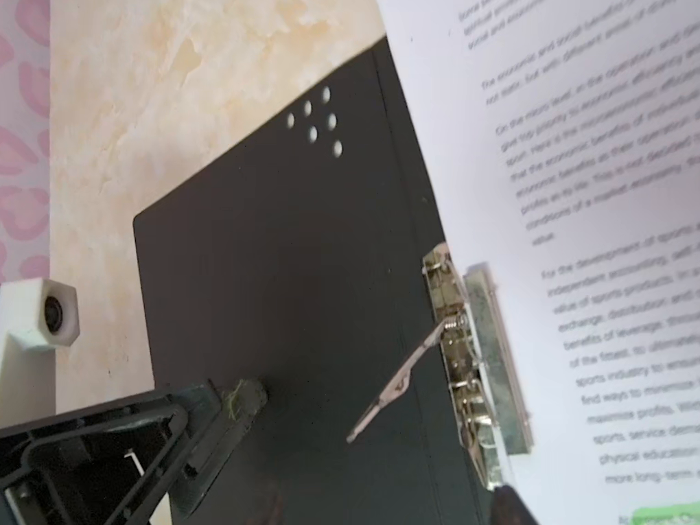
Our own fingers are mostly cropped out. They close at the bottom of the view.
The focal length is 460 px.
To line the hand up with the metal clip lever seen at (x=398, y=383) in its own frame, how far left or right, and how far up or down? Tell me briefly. You'd move 0.9cm right and 6.4cm down.
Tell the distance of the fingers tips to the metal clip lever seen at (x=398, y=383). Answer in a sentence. Measured from the fingertips, the metal clip lever seen at (x=398, y=383) is 12.5cm away.
